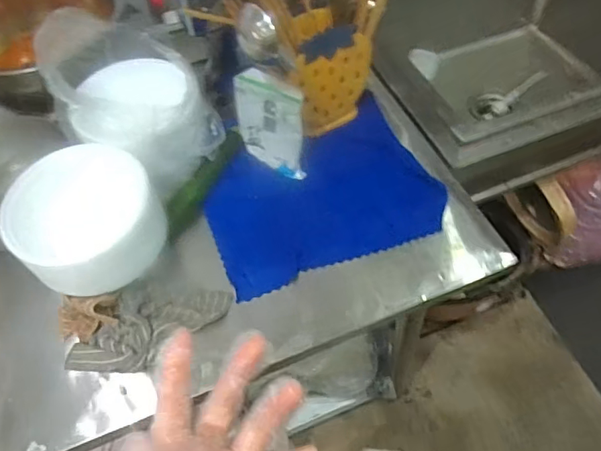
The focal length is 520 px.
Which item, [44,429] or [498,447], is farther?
[498,447]

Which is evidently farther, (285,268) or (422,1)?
(422,1)

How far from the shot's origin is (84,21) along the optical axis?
0.666 meters

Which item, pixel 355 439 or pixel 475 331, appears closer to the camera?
pixel 355 439

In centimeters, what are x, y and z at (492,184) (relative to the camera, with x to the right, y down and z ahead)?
(37.8, -8.1, 102.6)

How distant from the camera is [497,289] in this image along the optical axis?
1352 millimetres

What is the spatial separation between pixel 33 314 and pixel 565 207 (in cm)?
106.9

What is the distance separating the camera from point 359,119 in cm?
84.1

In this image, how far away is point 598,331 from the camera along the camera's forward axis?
149.2 centimetres

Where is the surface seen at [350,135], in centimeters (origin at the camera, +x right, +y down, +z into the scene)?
(7.9, -14.3, 82.9)

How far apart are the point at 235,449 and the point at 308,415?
0.878 meters

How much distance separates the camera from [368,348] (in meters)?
1.174

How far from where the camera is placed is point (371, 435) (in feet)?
4.370

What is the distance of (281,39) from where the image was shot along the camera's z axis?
0.677 metres

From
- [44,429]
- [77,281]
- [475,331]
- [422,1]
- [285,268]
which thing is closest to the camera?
[77,281]

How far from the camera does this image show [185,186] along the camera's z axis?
2.416 feet

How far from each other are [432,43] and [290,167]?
0.716 m

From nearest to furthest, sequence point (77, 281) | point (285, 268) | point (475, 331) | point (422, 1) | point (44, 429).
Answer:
point (77, 281), point (285, 268), point (44, 429), point (422, 1), point (475, 331)

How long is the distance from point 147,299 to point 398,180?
0.389 meters

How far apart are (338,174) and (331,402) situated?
59.7cm

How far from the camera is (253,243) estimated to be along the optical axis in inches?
28.20

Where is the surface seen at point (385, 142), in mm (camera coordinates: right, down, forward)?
(133, -130, 816)

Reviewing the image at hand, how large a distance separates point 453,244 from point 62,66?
1.779 feet
